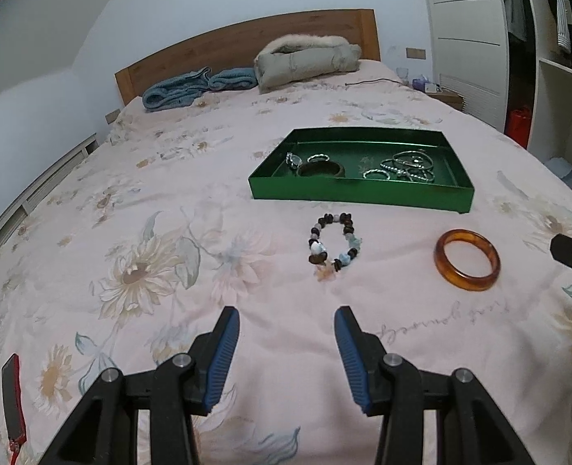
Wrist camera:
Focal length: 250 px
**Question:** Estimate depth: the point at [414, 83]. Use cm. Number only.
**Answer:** 129.8

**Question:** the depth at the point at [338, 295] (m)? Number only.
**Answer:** 0.209

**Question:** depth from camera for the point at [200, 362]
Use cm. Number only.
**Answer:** 7.4

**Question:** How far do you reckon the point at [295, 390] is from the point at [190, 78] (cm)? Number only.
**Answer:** 151.5

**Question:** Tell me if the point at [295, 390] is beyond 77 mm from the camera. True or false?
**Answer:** True

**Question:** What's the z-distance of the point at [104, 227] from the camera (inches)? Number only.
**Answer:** 15.4

